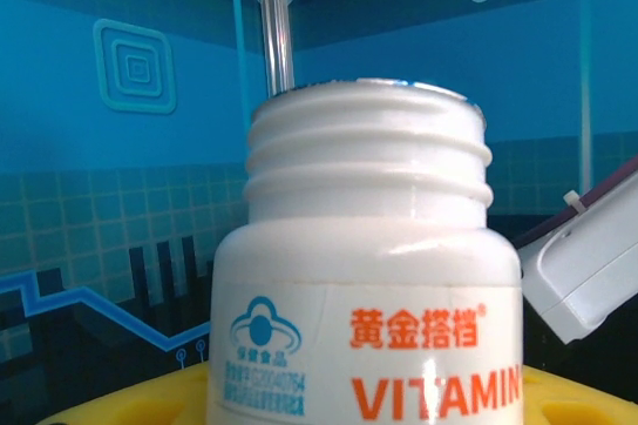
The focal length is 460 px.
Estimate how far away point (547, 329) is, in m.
0.27
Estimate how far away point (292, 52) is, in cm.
84.1
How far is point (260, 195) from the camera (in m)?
0.06
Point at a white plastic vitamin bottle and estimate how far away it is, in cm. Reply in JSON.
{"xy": [366, 359], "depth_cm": 5.1}
